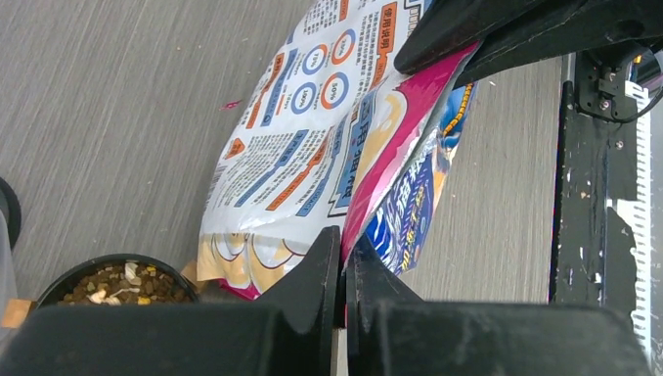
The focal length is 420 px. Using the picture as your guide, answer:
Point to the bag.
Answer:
(325, 135)

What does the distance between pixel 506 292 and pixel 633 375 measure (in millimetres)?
466

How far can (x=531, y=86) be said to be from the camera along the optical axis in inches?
20.77

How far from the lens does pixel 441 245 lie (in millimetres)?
451

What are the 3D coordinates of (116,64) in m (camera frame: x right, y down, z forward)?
(-0.217, -0.125, 0.433)

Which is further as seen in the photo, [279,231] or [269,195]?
[269,195]

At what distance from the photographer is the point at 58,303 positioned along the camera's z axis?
0.343m

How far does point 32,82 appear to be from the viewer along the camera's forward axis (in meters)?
0.413

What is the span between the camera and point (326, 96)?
0.265 m

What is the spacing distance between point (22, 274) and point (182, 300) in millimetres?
146

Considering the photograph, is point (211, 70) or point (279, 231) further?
point (211, 70)

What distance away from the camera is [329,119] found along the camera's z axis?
0.255 meters

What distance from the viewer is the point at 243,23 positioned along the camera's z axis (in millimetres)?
471

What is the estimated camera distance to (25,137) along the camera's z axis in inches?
15.73

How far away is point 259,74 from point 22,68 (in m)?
0.225

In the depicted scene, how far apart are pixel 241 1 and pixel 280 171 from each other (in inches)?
11.71

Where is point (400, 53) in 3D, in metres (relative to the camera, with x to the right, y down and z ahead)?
(0.029, -0.056, 0.175)

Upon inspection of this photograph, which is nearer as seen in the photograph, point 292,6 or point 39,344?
point 39,344
